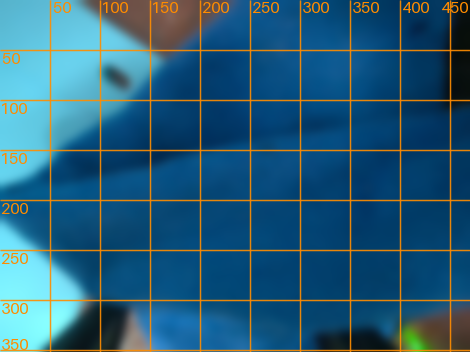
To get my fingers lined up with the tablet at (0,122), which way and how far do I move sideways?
left 8 centimeters
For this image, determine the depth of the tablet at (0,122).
about 7 centimeters
